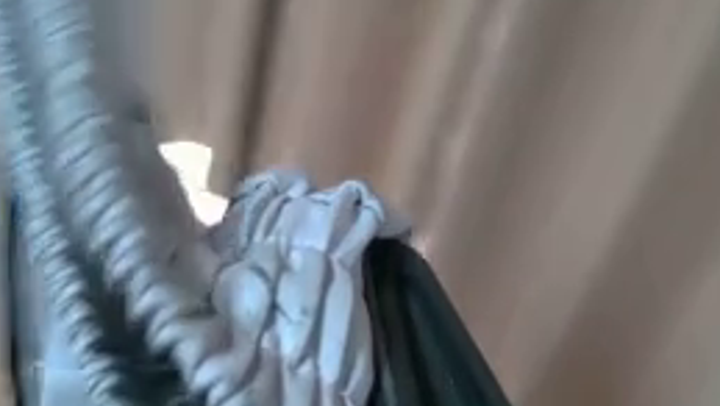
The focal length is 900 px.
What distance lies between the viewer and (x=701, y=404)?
0.918 metres

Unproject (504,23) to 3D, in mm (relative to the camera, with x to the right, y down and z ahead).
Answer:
(137, -169, 909)

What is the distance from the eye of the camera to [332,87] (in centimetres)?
116.5

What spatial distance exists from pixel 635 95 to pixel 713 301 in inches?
8.19

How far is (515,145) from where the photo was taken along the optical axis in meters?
0.990

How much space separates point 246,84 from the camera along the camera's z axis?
119.4 cm

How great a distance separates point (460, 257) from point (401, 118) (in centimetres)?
18.5

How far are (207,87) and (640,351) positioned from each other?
70.6cm

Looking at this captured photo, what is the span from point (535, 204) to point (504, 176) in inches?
1.88

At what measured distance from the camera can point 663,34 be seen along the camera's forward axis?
804mm

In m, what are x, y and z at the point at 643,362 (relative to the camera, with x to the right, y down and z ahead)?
(0.294, 0.168, 0.964)

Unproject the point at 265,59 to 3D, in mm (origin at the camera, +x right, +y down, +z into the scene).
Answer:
(-119, -177, 1152)

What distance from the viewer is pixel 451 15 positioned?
93.7 centimetres

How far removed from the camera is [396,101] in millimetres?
1039

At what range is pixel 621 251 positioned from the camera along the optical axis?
93.1 cm

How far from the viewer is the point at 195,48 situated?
129.2 centimetres
